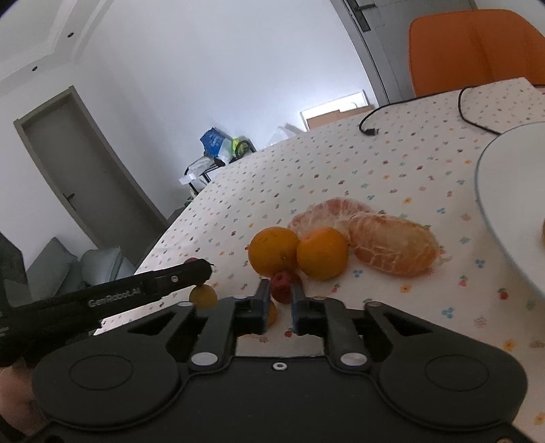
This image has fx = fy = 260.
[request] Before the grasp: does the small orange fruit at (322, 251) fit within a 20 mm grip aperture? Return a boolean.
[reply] false
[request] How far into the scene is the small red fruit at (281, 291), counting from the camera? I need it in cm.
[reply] 18
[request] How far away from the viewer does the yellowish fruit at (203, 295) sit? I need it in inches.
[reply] 8
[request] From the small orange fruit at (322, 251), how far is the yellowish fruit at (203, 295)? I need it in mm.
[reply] 111
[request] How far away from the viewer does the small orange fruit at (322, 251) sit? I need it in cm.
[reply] 17
